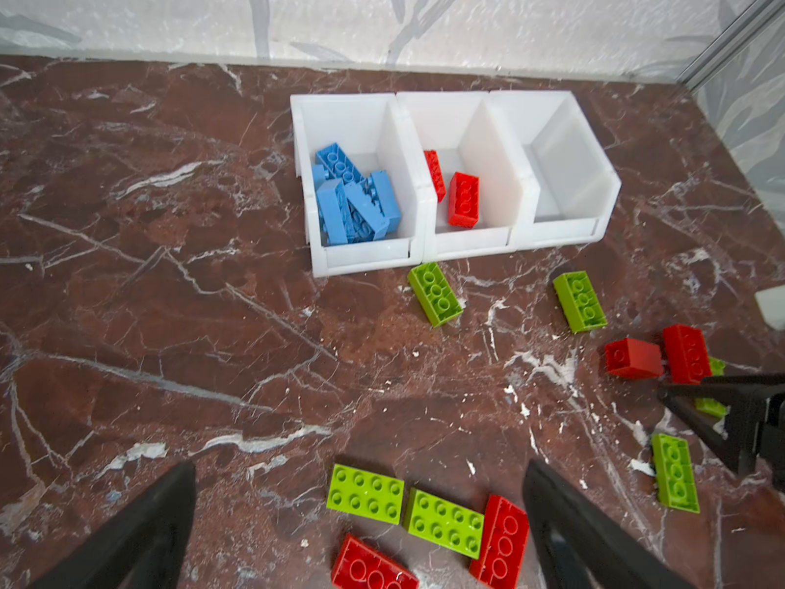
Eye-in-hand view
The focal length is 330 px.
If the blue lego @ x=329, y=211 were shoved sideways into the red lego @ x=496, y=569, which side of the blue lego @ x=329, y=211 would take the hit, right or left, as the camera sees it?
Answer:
right
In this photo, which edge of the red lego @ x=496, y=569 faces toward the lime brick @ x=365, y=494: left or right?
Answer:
left
